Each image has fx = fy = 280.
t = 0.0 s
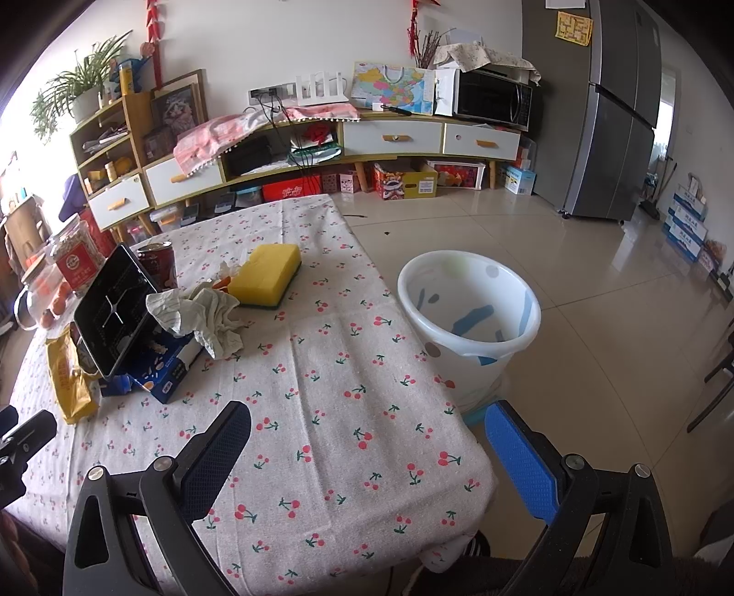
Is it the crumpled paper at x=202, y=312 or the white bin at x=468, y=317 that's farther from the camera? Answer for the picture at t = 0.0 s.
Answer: the white bin
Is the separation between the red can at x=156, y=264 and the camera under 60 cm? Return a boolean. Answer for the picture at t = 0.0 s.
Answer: true
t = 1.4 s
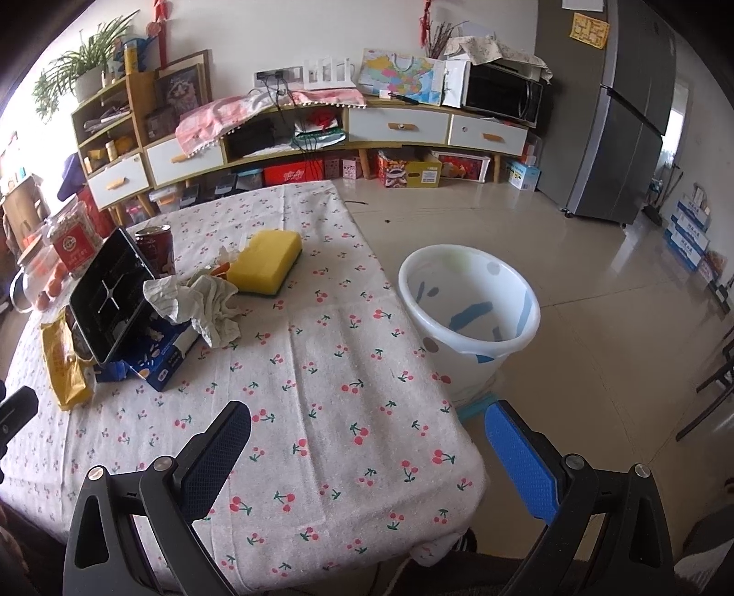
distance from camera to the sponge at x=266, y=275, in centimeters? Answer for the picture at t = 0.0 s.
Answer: 29.3 cm
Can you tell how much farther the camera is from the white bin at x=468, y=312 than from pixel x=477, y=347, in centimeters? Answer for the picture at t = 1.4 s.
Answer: 18.5 cm
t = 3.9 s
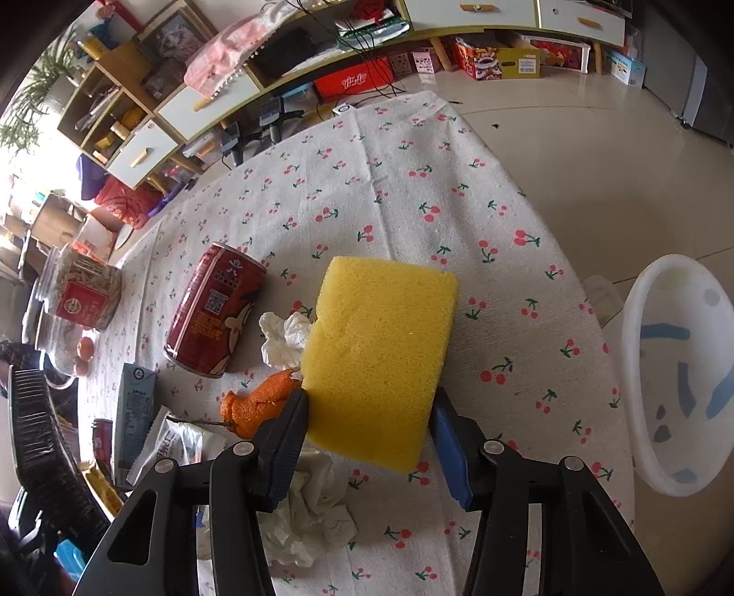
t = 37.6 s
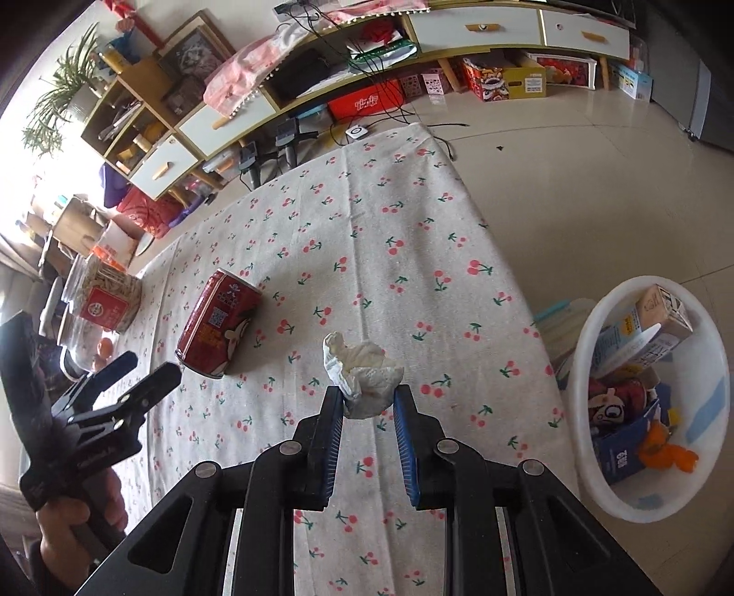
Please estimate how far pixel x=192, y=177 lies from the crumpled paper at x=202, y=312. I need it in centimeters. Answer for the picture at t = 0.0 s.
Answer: 114.3 cm
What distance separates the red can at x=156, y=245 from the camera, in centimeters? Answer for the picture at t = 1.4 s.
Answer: 24.4 cm
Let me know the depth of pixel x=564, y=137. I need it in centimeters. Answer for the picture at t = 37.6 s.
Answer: 55.0 cm
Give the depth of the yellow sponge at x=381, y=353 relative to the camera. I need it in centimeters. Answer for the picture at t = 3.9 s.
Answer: 11.5 cm
